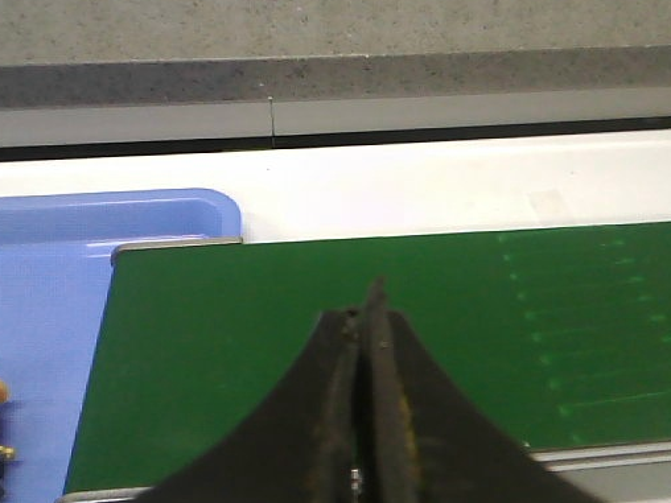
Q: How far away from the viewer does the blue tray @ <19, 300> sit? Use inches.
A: 18.2in.
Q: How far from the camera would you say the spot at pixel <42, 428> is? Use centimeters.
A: 40.2cm.
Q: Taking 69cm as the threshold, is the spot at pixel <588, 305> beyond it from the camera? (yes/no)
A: No.
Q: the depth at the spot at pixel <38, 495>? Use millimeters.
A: 376mm.
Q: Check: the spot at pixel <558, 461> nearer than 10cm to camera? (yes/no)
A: No.
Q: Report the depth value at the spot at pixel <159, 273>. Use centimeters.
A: 39.4cm.
